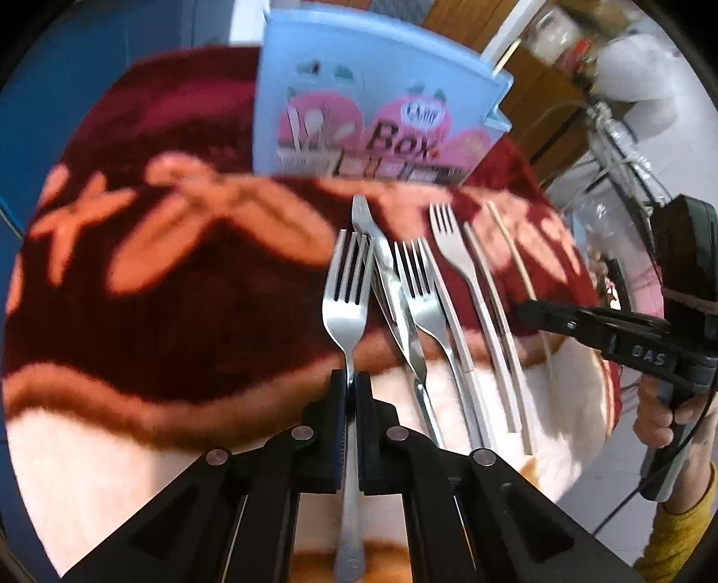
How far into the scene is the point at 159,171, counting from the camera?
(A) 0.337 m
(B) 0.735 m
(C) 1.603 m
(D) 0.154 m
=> D
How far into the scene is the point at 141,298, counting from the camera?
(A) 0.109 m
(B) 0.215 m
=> A
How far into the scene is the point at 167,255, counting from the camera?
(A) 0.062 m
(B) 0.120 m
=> B
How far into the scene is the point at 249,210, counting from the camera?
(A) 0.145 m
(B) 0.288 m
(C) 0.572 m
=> A
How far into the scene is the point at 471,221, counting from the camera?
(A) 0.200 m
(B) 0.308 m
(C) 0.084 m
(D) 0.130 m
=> A
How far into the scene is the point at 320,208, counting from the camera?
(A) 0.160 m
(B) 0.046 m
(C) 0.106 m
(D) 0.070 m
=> A
